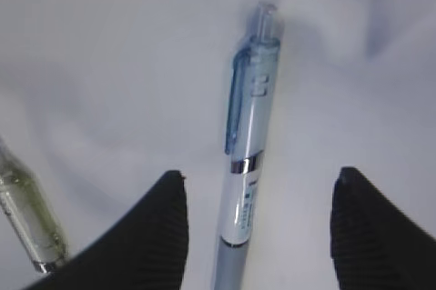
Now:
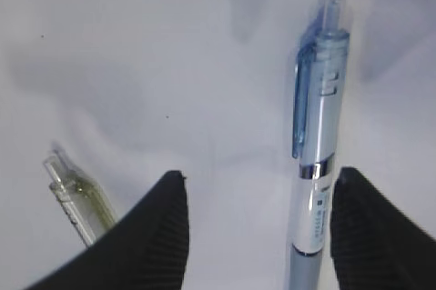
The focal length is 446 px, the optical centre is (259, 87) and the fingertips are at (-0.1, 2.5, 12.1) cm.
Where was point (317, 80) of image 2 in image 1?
[250, 82]
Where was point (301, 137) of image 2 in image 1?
[234, 135]
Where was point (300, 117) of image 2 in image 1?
[234, 116]
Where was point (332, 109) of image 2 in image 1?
[262, 109]
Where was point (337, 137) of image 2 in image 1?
[266, 135]
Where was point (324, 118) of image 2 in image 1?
[254, 117]
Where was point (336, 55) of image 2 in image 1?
[268, 61]
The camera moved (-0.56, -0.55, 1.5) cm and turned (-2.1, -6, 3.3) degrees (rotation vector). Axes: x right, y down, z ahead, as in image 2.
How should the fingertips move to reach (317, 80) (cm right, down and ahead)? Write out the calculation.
Match in image 1: (250, 82)
Lens distortion: small
Without the rotation = (250, 82) rotated by (2.1, 6, -3.3) degrees = (296, 65)
Disparity in x = 296 - 317 = -21 px
Pixels from centre = 296 - 259 = 37 px
Depth = (focal length · move right - pixels from centre · move ahead) / disparity = (446 · (-0.56) - 37 · 1.5) / (-21) = (-249.76 - 55.5) / (-21) = -305.26 / (-21) = 14.5 cm
Right of the camera = (x - centre x) · depth / focal length = (317 - 259) · 14.5 / 446 = 1.9 cm
Down from the camera = (y - centre y) · depth / focal length = (80 - 87) · 14.5 / 446 = -0.2 cm
From the fingertips = (right, down, depth) - fingertips = (1.9, -0.2, 14.5) - (-0.1, 2.5, 12.1) = (2.0, -2.7, 2.4) cm
Between the fingers? no
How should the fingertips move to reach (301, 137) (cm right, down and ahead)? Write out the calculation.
Match in image 1: (234, 135)
Lens distortion: small
Without the rotation = (234, 135) rotated by (2.1, 6, -3.3) degrees = (283, 119)
Disparity in x = 283 - 301 = -18 px
Pixels from centre = 283 - 259 = 24 px
Depth = (focal length · move right - pixels from centre · move ahead) / disparity = (446 · (-0.56) - 24 · 1.5) / (-18) = (-249.76 - 36) / (-18) = -285.76 / (-18) = 15.9 cm
Right of the camera = (x - centre x) · depth / focal length = (301 - 259) · 15.9 / 446 = 1.5 cm
Down from the camera = (y - centre y) · depth / focal length = (137 - 87) · 15.9 / 446 = 1.8 cm
From the fingertips = (right, down, depth) - fingertips = (1.5, 1.8, 15.9) - (-0.1, 2.5, 12.1) = (1.6, -0.7, 3.8) cm
Between the fingers? no
